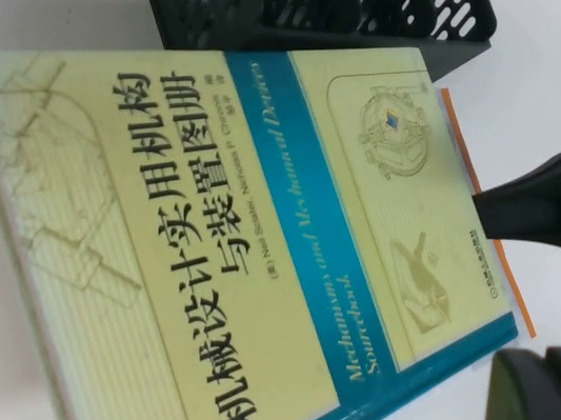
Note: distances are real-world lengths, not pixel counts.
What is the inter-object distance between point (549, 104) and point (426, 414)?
437 millimetres

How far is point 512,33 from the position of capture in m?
0.758

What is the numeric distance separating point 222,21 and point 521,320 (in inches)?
16.32

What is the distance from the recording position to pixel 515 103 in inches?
28.22

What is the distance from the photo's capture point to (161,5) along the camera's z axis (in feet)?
1.441

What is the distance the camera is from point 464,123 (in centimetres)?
64.8

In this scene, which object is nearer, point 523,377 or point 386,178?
point 523,377

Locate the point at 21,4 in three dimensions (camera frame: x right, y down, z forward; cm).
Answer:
(-15.7, -12.5, 39.7)

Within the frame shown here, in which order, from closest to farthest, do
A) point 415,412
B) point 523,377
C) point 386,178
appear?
1. point 523,377
2. point 386,178
3. point 415,412

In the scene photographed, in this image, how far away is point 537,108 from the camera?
74.1cm

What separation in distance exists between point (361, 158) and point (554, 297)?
413mm

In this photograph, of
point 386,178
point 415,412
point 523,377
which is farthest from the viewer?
point 415,412

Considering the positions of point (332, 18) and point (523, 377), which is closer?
point (523, 377)

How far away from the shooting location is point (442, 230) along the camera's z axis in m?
0.369

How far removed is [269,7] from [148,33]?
0.100 meters

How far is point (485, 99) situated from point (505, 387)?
0.629 m

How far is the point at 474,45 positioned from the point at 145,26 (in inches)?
9.40

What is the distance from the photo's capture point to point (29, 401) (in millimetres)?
329

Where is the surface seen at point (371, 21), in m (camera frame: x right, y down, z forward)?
(0.074, -0.153, 0.523)

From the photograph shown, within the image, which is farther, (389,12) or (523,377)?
(389,12)

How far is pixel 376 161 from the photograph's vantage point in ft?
1.153

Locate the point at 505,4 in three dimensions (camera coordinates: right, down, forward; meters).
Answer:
(0.269, -0.245, 0.770)

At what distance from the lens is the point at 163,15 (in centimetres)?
43.8
